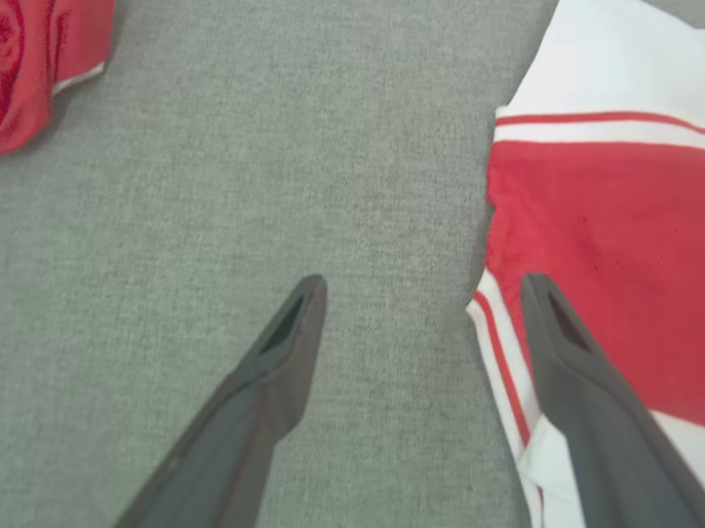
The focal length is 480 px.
what is distance of the point at 412,350 to the camera Answer: About 166 mm.
How far is the point at 75,332 from where the picture was taken? Answer: The camera is 172 mm from the point at 75,332.
Distance from the point at 85,330 to the point at 516,262? Answer: I'd say 152 mm.
How far is the point at 124,329 to the point at 75,332? Answer: Somewhere around 16 mm.
How far from the camera would you say the point at 53,170 is? Answer: 195 mm or so.
How far off is the point at 85,330 from whoever took this picture? Answer: Approximately 172 mm.
Compute the depth of the point at 124,329 in camera coordinates. Answer: About 171 mm.
